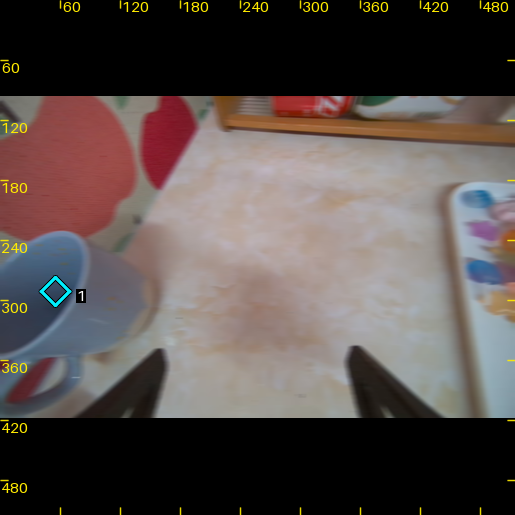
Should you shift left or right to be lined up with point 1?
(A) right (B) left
B
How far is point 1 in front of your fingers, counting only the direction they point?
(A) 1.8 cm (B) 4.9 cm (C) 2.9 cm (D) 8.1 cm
D
